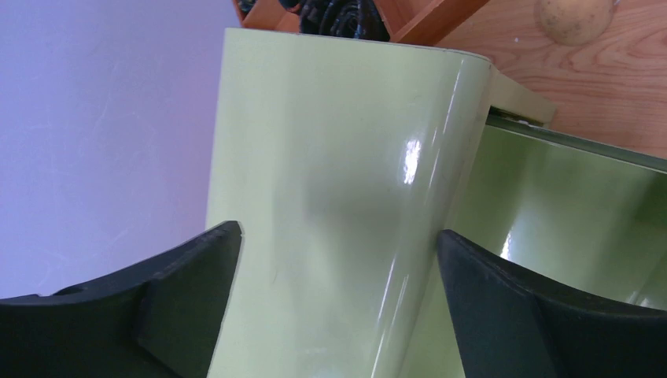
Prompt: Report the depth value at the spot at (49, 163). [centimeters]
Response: 37.0 cm.

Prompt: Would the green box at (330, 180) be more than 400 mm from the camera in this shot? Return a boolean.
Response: False

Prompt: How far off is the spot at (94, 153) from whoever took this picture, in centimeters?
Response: It's 40.0 cm away.

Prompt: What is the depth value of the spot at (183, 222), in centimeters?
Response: Its depth is about 49.0 cm.

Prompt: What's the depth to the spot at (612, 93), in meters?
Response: Estimated at 0.234 m.

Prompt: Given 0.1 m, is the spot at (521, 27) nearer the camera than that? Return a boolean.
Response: False

